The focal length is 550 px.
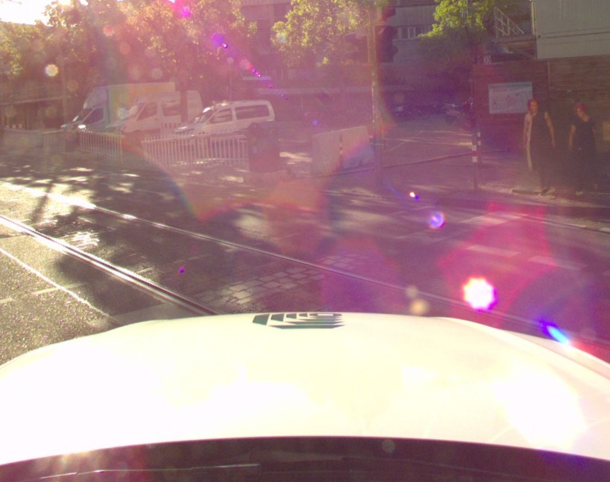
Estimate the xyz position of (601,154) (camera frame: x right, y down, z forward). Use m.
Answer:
(7.15, -2.05, 13.27)

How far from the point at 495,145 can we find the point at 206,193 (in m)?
8.85

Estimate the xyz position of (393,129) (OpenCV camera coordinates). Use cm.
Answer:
(439, -545, 2690)

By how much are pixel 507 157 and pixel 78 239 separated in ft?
34.0

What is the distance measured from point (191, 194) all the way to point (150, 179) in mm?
3655

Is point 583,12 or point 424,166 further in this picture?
point 583,12

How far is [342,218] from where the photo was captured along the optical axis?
799 cm

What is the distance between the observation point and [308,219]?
26.3 feet

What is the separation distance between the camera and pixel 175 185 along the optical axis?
12.7 meters

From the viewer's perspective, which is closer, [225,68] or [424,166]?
[424,166]

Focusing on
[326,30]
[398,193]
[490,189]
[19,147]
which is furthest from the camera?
[326,30]

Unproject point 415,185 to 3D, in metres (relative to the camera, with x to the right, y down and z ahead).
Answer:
(2.14, -1.08, 10.76)

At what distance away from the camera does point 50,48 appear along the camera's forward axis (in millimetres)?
31738

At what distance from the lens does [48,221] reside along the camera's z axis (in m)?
8.56

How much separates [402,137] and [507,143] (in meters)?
6.67

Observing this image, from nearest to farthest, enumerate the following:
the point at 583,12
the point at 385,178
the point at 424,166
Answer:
the point at 385,178
the point at 424,166
the point at 583,12

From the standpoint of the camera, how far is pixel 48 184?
13903mm

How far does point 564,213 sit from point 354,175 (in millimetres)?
5597

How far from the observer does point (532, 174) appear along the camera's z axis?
29.8 feet

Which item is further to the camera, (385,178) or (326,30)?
(326,30)

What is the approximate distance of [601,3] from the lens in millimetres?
14305

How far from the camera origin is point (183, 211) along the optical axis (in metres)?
9.05

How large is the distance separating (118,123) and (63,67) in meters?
9.84
